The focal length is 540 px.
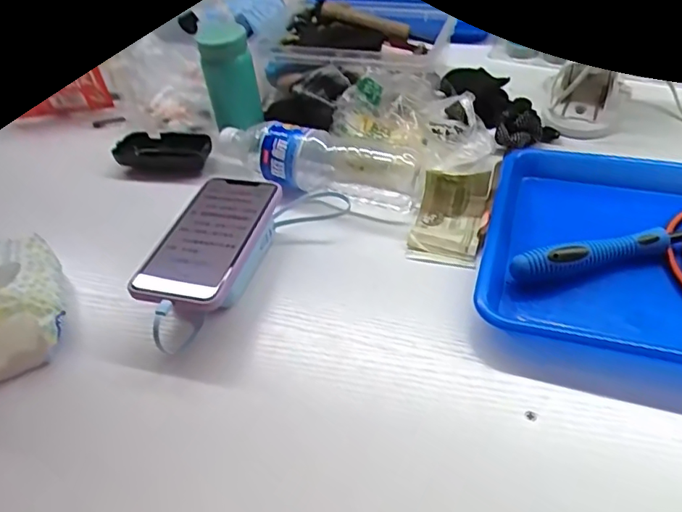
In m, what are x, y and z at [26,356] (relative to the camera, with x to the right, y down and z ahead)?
(-0.242, 0.077, 0.418)

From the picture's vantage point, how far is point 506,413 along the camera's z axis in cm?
37.9

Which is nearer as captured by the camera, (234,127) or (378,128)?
(378,128)

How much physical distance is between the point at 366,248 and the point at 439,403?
0.607 feet

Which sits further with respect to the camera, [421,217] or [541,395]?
[421,217]

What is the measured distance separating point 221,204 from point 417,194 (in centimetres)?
19.5

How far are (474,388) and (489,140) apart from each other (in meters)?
0.309

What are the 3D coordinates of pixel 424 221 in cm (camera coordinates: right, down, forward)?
(8.5, -3.5, 55.3)

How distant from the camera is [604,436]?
1.196 ft

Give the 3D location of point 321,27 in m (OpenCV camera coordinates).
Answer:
(-0.028, -0.328, 0.784)

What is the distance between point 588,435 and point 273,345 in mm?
238

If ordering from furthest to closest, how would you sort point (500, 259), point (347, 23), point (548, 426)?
point (347, 23), point (500, 259), point (548, 426)

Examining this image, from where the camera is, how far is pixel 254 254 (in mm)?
493

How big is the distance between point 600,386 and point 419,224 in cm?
22.3

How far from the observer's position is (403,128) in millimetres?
559

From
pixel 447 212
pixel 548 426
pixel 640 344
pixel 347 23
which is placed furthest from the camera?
pixel 347 23

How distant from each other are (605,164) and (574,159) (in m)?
0.035

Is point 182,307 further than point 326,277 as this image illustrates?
No

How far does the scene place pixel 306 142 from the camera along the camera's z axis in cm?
56.6

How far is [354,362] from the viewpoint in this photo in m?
0.424

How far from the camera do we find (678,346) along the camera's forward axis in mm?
412

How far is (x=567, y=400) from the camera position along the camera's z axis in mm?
381

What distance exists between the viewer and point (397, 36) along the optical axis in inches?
29.61
